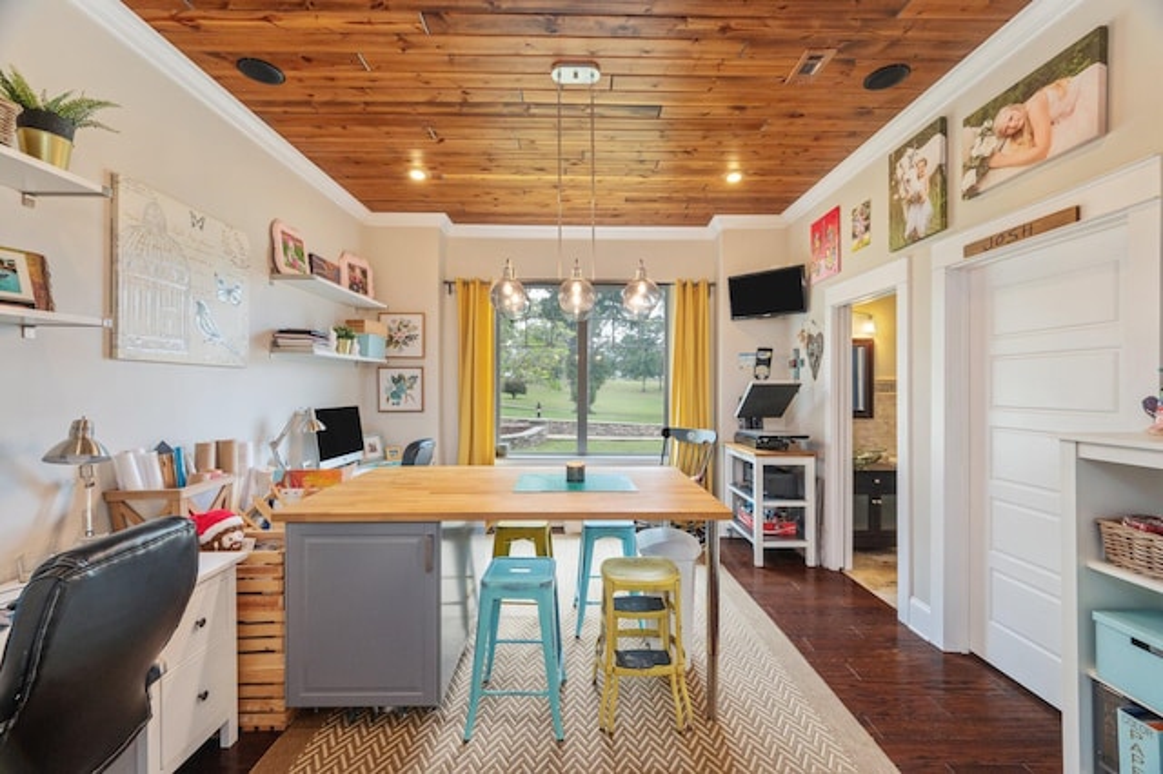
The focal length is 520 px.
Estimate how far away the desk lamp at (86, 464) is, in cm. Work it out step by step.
Opposite edges: (47, 450), (95, 534)
Physical size ≈ 30.4 cm
Size in pixels = sqrt((95 - 47)^2 + (534 - 450)^2) = 97 px
Depth = focal length * physical size / size in pixels = 520 * 30.4 / 97 = 163.0 cm
